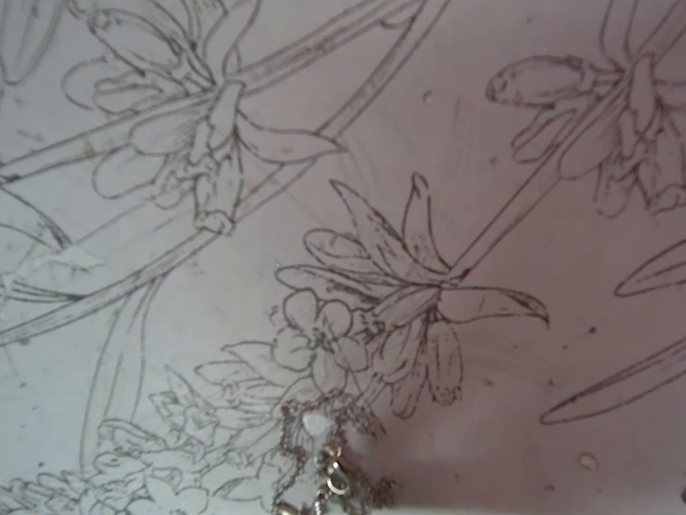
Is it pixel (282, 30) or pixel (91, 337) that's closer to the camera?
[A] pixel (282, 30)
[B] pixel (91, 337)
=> A
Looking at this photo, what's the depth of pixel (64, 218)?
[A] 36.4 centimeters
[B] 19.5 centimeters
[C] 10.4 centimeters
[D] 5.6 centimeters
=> C
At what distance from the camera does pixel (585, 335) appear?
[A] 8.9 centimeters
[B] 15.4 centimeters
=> A
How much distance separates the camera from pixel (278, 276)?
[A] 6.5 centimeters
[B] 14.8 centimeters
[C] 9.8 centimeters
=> C
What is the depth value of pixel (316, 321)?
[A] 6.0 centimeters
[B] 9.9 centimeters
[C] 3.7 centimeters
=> B
